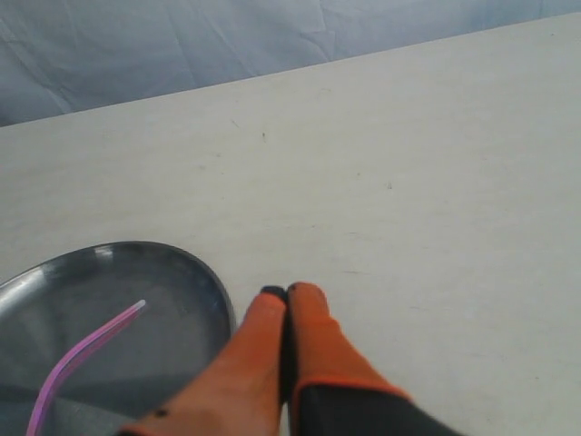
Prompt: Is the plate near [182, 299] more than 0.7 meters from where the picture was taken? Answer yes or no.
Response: No

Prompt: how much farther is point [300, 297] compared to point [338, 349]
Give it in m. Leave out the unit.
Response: 0.021

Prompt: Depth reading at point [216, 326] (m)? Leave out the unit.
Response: 0.315

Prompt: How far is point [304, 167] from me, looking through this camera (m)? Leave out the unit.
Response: 0.447

